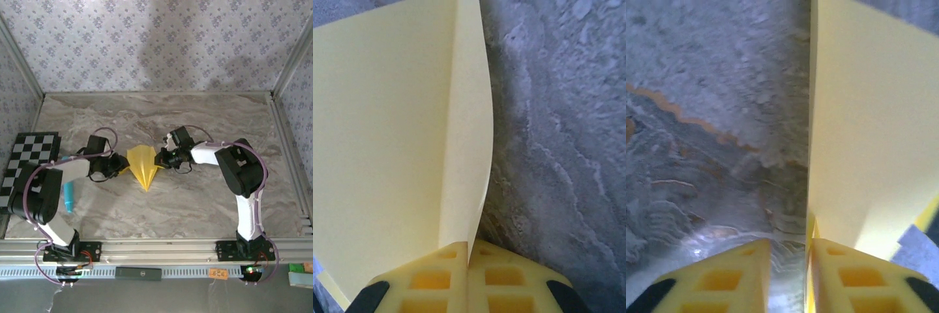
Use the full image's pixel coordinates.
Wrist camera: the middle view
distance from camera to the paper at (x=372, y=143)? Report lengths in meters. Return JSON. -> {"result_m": 0.092}
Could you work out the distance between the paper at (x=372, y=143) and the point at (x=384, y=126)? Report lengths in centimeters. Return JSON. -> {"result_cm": 0.8}
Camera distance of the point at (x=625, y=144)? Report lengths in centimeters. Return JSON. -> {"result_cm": 5.4}
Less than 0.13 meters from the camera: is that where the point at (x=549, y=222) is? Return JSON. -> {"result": true}
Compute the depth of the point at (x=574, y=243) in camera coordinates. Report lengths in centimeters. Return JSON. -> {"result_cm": 6.7}
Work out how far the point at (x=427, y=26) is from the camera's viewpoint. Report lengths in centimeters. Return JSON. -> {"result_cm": 8.1}
